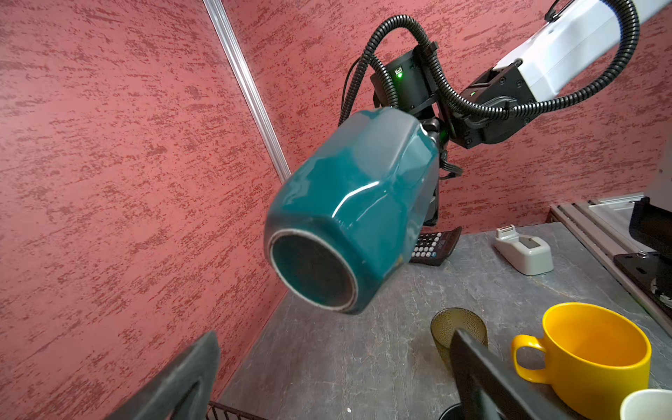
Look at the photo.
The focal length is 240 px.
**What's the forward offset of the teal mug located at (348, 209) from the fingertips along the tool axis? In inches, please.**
0.9

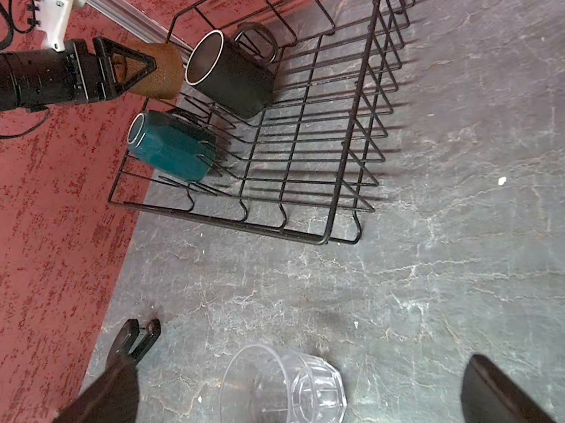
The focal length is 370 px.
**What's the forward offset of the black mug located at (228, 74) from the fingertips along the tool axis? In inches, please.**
17.1

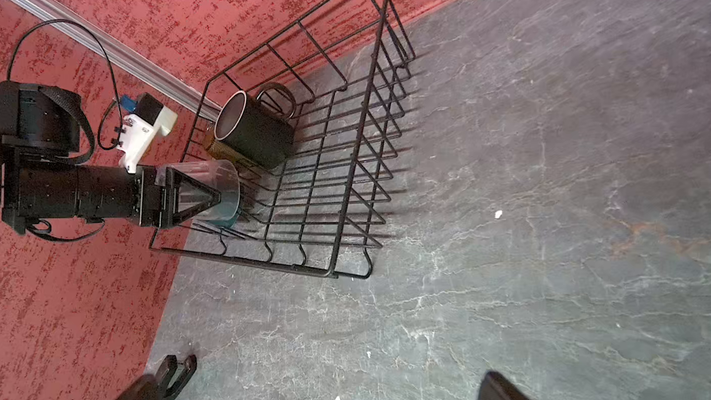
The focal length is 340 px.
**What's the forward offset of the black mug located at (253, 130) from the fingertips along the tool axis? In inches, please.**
17.1

